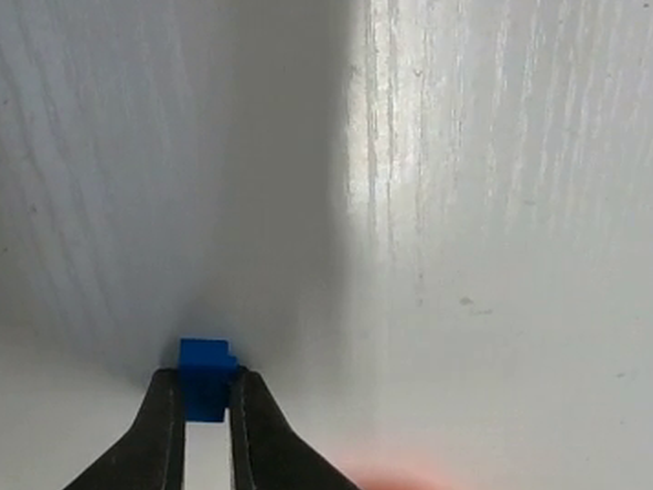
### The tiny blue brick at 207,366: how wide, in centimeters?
1.0 centimeters

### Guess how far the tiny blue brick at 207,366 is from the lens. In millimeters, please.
139 millimeters

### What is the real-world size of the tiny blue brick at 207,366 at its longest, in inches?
0.7 inches

